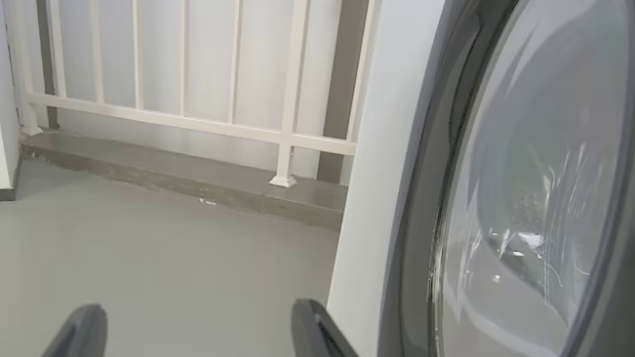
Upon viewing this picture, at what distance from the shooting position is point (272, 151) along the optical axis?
1549 mm

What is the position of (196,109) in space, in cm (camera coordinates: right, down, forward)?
(-37.8, -21.7, 150.3)

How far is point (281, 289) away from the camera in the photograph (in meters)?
1.059

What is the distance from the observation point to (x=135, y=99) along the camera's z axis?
1.535 metres

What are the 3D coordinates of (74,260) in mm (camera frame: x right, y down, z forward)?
(-562, 189, 1034)

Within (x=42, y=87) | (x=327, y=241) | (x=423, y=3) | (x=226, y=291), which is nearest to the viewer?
(x=423, y=3)

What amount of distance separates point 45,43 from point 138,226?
2.727ft

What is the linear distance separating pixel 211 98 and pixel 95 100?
0.469 m

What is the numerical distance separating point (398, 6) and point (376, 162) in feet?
0.524

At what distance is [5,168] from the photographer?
1301 mm

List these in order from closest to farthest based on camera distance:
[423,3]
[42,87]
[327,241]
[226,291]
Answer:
[423,3]
[226,291]
[327,241]
[42,87]

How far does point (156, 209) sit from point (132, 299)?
18.90 inches

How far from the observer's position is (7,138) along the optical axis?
136.5 centimetres

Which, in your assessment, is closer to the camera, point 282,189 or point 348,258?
point 348,258

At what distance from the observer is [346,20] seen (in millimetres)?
1258

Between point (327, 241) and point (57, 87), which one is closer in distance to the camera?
point (327, 241)

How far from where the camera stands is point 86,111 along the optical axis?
159.5cm

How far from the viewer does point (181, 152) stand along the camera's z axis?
1.675 metres

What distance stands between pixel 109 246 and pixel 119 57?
2.280 feet

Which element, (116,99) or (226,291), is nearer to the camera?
(226,291)

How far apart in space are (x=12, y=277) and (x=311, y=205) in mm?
780

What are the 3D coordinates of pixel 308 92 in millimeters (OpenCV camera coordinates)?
(-31, -236, 1392)

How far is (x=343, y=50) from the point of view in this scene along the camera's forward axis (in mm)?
1285
